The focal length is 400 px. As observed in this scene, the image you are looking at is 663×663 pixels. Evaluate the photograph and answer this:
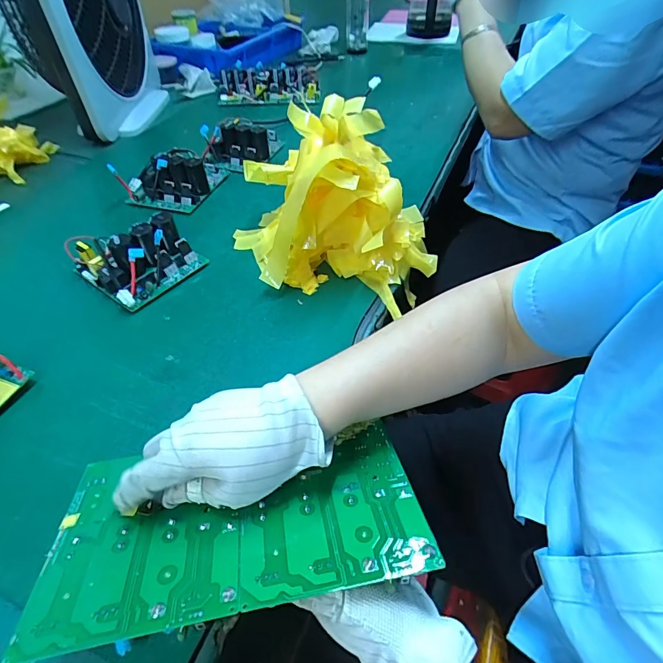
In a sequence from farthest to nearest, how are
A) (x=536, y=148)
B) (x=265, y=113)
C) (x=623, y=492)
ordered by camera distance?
(x=265, y=113) > (x=536, y=148) > (x=623, y=492)

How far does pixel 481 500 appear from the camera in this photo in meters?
0.468

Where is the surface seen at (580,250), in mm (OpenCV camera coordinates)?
(174, -57, 282)

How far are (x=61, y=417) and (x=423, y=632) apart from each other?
36.9 cm

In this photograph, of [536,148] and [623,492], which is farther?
[536,148]

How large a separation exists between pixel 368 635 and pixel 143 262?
477 mm

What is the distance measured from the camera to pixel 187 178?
25.52 inches

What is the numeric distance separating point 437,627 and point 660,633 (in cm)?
11.9

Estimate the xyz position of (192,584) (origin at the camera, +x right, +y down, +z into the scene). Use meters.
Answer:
(-0.081, 0.148, 0.236)

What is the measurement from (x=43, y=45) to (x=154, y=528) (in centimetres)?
88.4

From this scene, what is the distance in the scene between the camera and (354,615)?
23.6 centimetres

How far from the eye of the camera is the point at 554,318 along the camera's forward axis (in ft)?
0.955

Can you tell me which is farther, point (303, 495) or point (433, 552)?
point (303, 495)

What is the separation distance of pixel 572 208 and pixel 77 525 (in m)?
0.872

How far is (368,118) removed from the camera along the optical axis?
1.591 feet

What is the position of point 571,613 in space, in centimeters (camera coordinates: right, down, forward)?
(16.9, 19.8, 28.4)

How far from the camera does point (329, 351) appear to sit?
1.459ft

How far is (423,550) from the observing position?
0.248 meters

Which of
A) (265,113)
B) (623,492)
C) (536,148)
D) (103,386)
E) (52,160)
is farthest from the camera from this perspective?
(265,113)

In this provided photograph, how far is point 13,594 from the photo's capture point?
29.6cm

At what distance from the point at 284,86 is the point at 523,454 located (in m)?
0.997

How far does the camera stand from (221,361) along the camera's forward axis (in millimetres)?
433

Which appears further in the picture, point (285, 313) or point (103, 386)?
point (285, 313)
